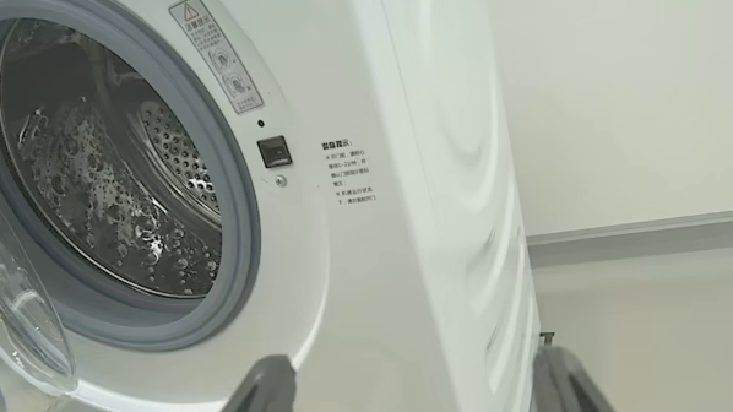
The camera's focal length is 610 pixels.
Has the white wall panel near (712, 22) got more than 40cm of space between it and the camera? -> yes
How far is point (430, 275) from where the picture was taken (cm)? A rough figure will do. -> 45cm
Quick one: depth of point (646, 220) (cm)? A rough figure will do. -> 102cm
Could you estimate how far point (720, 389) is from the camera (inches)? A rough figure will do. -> 28in
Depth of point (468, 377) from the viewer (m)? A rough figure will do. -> 0.50m
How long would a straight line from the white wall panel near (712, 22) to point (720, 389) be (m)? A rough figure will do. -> 0.52m
